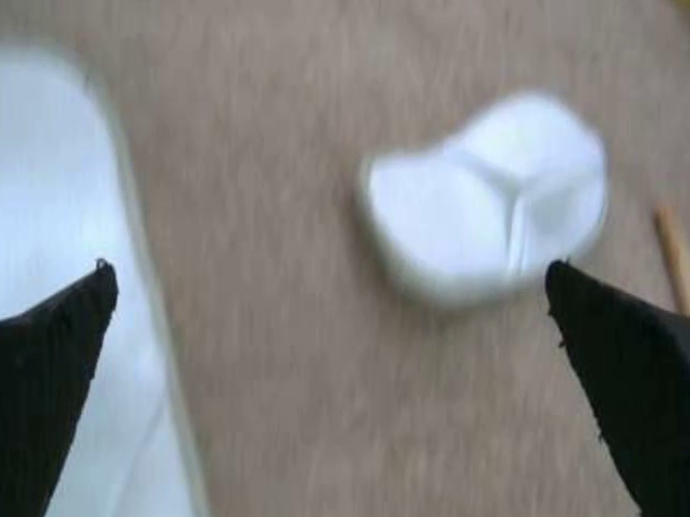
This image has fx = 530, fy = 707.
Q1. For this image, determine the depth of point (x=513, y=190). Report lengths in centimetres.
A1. 34.8 centimetres.

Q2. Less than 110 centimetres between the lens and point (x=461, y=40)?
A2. Yes.

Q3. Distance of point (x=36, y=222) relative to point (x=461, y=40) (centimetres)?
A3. 35.1 centimetres.

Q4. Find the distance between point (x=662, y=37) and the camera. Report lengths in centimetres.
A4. 67.5 centimetres.

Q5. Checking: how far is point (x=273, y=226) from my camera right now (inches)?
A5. 11.0 inches.

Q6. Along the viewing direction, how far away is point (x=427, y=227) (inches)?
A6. 11.7 inches.

